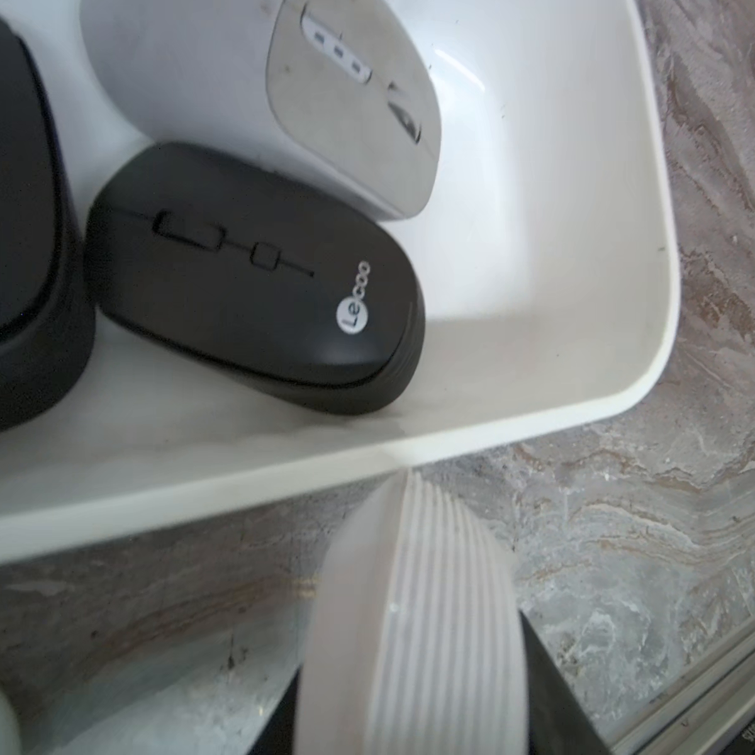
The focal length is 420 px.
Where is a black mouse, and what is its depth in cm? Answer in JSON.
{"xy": [235, 265], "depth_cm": 10.7}
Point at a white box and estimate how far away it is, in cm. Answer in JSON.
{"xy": [542, 245], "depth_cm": 18.0}
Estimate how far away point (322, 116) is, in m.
0.115
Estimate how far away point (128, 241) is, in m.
0.100
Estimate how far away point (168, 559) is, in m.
0.120
